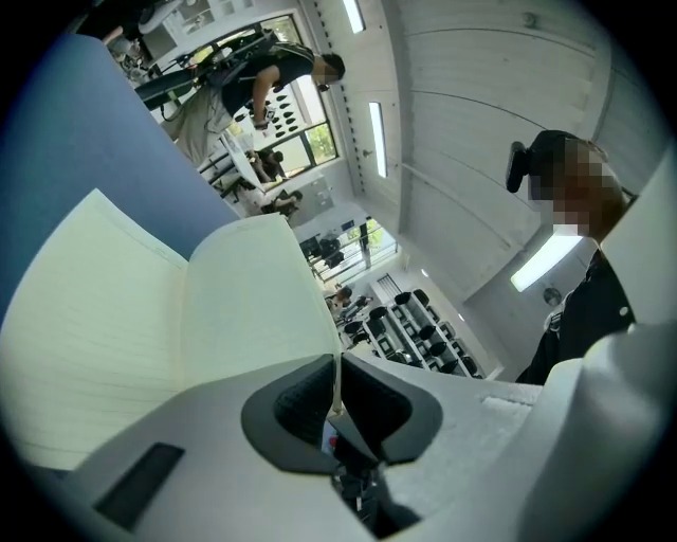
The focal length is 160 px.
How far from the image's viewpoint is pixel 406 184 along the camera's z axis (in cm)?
259.6

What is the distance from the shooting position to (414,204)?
9.398ft

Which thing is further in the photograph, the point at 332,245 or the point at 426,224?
the point at 332,245

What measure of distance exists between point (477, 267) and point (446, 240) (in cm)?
71.4

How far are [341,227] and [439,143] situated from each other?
425.8cm

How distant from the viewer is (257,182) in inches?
56.14

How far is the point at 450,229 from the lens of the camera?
2.324m

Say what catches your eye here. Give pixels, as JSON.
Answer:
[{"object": "notebook", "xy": [117, 328]}]

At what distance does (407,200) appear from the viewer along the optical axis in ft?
9.567

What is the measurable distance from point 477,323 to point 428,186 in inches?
109.82

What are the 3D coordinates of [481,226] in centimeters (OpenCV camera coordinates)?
(195.7, -63.8, 169.6)

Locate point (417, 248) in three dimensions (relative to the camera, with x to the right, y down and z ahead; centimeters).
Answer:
(184.5, -57.2, 347.5)

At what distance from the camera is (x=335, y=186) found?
14.385ft

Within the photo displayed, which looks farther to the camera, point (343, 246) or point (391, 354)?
point (343, 246)

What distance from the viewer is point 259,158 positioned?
2.454 metres

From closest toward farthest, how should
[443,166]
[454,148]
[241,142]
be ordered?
[454,148], [443,166], [241,142]

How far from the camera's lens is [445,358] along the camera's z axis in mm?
1907

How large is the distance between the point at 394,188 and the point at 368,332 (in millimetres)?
3005
